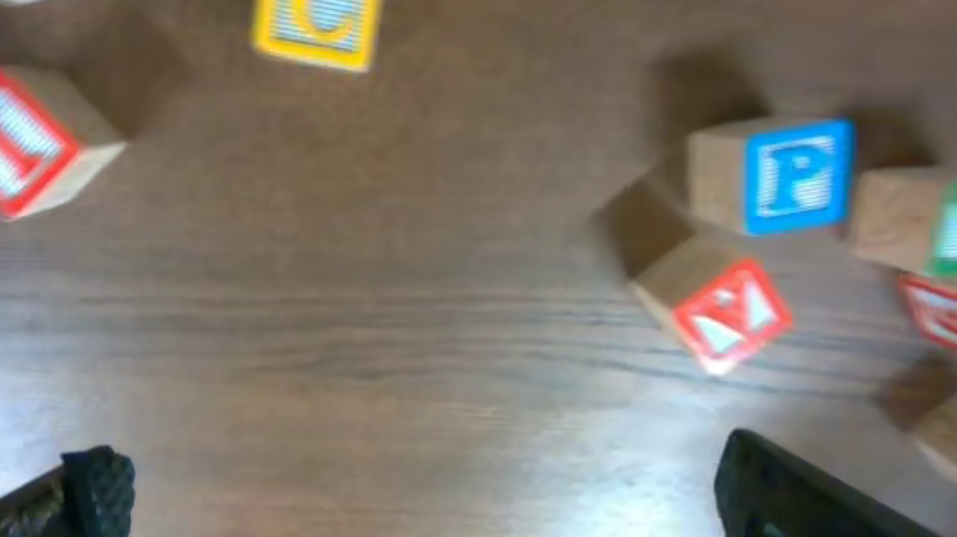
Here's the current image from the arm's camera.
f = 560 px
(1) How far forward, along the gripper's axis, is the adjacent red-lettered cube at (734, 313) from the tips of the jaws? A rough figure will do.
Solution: 9 centimetres ahead.
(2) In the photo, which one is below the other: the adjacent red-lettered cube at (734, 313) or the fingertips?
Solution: In the photo, the fingertips are below the adjacent red-lettered cube at (734, 313).
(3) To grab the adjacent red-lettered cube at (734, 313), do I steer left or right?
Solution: right
